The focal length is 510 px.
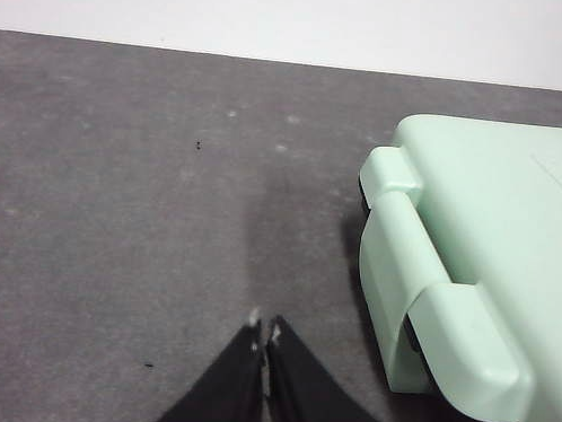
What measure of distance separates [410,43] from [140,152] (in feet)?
1.400

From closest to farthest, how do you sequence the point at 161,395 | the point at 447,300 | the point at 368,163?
1. the point at 447,300
2. the point at 161,395
3. the point at 368,163

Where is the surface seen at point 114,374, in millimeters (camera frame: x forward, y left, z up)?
(242, 79, -77)

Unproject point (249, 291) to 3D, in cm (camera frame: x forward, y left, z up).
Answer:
(30.2, 1.8, -4.8)

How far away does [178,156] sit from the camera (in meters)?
0.430

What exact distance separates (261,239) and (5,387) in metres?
0.173

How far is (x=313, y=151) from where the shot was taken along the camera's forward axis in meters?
0.471

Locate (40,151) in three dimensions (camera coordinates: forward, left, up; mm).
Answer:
(404, 192, 47)

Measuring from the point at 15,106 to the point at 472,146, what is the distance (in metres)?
0.395

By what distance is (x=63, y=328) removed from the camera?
10.21 inches

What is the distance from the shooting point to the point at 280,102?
0.567 metres

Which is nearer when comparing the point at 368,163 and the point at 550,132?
the point at 368,163

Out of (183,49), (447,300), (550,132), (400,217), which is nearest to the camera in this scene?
(447,300)

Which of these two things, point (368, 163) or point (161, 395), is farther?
point (368, 163)

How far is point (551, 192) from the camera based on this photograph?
0.268m

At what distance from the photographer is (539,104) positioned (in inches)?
26.46

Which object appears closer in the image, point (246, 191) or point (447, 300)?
point (447, 300)

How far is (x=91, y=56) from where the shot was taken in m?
0.612

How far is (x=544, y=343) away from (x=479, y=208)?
0.084 m

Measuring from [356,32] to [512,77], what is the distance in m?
0.234

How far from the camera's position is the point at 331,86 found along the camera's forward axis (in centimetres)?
63.5

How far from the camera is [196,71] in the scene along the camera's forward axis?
2.023 feet

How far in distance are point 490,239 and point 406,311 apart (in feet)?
0.157
